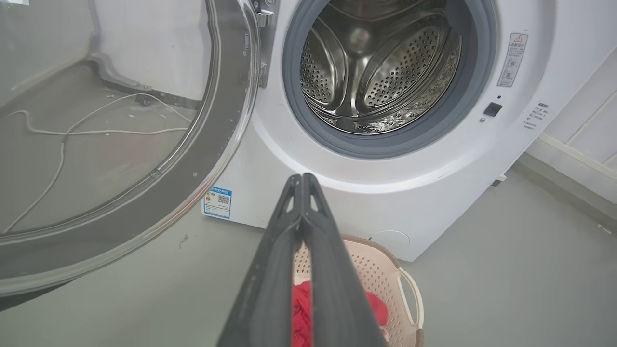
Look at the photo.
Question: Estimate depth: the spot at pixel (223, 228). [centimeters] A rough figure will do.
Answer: 65

